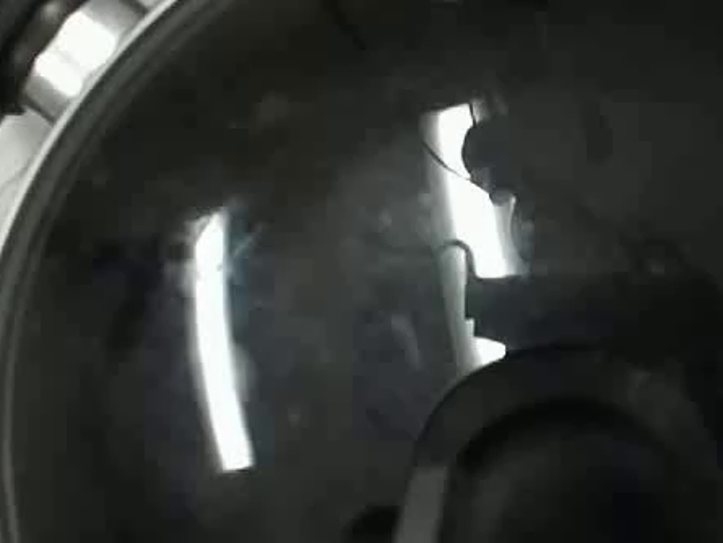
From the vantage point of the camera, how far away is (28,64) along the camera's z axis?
26.9 cm

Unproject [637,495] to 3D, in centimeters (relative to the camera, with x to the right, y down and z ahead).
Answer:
(4.5, 3.7, 19.1)

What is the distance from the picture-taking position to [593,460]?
0.630ft

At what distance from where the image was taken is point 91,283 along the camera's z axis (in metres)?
0.28

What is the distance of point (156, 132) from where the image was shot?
0.28 m

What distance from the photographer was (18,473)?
274 millimetres

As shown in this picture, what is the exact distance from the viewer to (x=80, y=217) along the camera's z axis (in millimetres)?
279

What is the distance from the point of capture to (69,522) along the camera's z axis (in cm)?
28.2

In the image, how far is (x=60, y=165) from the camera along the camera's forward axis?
0.27 m

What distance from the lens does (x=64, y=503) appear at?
0.28m
